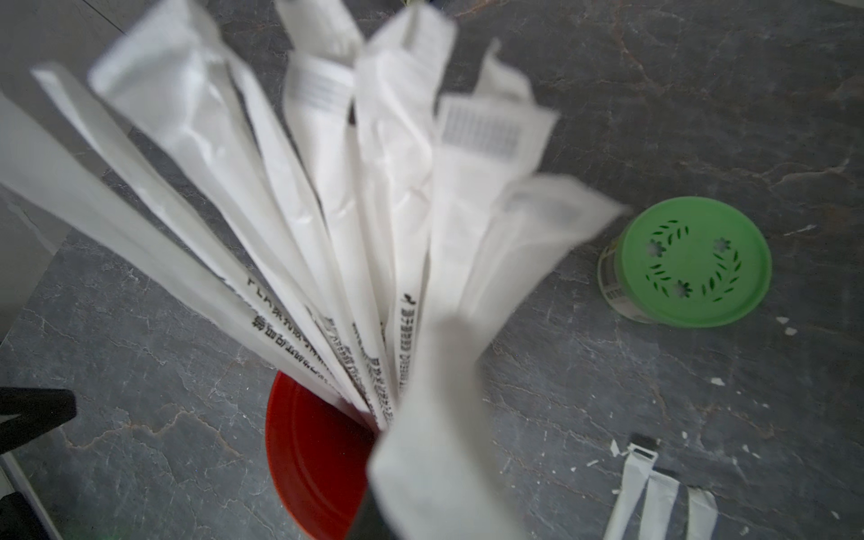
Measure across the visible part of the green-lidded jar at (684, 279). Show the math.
Real span ≈ 6.6 cm
Endpoints: (684, 197), (684, 326)
Span in pixels = 326 − 197 = 129 px
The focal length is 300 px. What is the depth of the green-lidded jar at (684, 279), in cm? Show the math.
Distance from the camera = focal length × real span ÷ span in pixels = 300 × 6.6 ÷ 129 = 15.3 cm
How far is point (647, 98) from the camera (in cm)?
22.6
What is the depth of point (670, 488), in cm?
18.8
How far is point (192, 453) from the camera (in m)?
0.28
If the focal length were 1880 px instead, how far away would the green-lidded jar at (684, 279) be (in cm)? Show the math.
Distance from the camera = focal length × real span ÷ span in pixels = 1880 × 6.6 ÷ 129 = 96.2 cm
